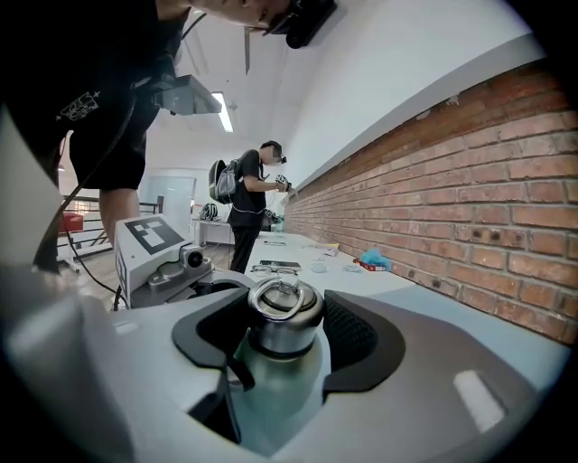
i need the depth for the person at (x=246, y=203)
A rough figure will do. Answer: 100 centimetres
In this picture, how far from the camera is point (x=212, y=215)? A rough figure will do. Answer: 239 centimetres
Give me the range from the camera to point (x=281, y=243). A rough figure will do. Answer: 87 centimetres
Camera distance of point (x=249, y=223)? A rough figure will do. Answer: 101 centimetres
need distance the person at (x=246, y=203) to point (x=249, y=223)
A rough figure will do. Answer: 15 centimetres
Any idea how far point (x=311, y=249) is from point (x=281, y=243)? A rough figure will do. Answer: 20 centimetres
